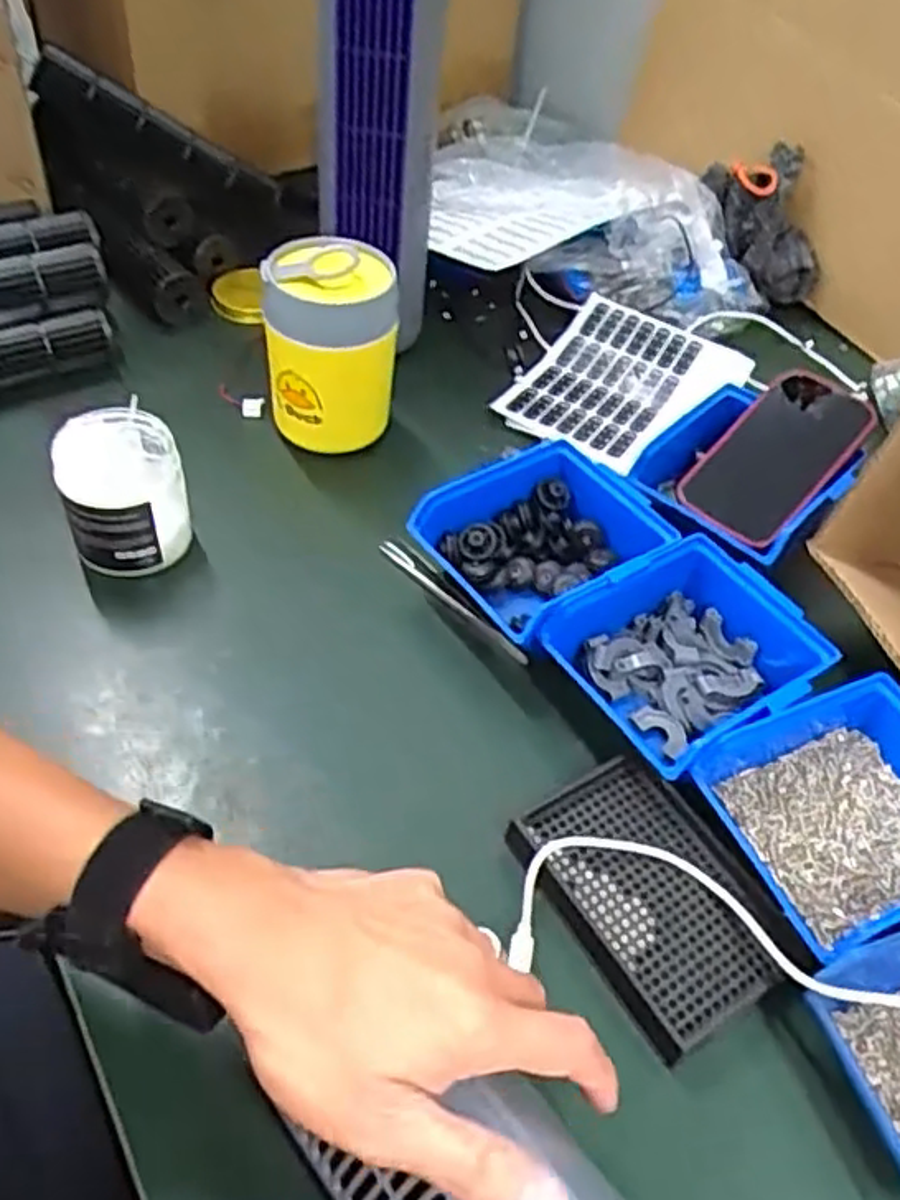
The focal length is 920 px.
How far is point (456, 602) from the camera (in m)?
0.60
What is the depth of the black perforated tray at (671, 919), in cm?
46.5
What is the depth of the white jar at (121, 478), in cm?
58.5
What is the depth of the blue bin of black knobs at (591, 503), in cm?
59.8
